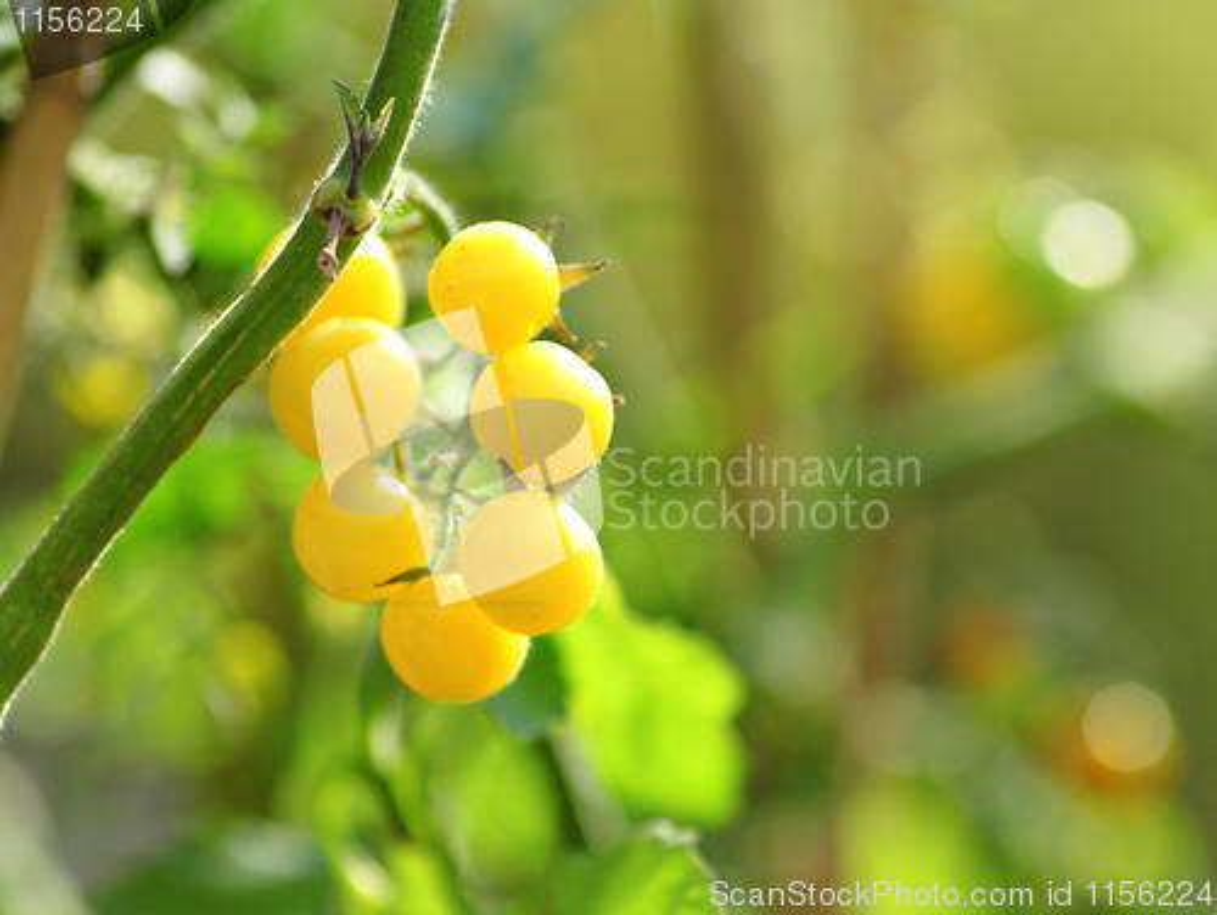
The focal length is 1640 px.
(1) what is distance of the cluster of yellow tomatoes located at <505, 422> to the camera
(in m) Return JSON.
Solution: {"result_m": 0.215}
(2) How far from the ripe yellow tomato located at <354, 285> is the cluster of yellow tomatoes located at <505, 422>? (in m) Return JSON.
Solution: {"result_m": 0.039}
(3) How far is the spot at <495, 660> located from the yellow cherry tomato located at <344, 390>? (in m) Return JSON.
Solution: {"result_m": 0.043}
